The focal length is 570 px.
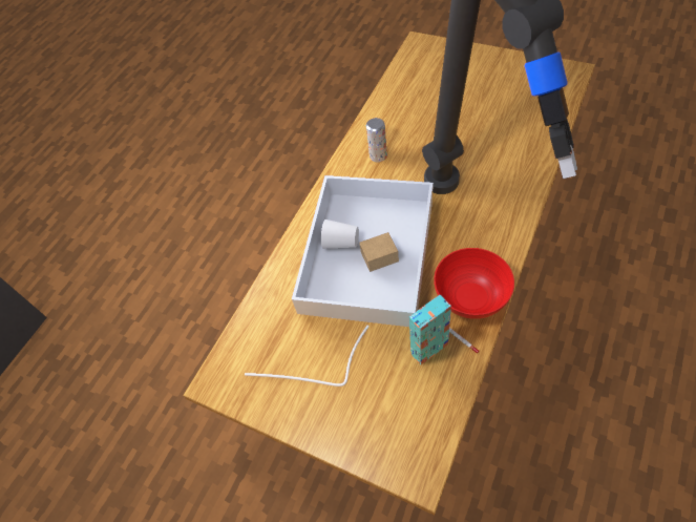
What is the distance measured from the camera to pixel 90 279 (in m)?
2.550

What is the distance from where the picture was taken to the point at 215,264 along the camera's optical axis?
99.30 inches

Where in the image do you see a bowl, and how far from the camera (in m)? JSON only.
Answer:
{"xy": [475, 283], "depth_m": 1.442}

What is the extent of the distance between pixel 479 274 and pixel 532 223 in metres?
0.227

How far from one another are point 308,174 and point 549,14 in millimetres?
1801

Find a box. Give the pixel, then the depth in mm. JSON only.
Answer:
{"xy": [429, 329], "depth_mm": 1221}

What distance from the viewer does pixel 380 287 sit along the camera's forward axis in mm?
1467

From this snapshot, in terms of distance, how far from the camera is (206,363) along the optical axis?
1405mm

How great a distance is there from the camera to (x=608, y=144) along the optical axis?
2.652 m

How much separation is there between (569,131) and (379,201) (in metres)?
0.604

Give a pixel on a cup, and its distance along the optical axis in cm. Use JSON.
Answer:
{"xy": [338, 235], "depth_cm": 148.9}

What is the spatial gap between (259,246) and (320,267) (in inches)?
42.55

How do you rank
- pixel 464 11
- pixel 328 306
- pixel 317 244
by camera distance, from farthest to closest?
pixel 317 244, pixel 328 306, pixel 464 11

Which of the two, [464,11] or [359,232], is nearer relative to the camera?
[464,11]

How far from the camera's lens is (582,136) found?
2.698 meters

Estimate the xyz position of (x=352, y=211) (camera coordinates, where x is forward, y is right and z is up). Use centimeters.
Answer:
(161.3, 1.1, 13.9)

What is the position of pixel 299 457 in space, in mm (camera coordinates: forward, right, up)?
(2018, -171, -692)

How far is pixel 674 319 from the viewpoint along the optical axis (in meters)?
2.147

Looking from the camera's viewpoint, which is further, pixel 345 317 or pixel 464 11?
pixel 345 317

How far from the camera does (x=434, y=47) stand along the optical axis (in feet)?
6.477
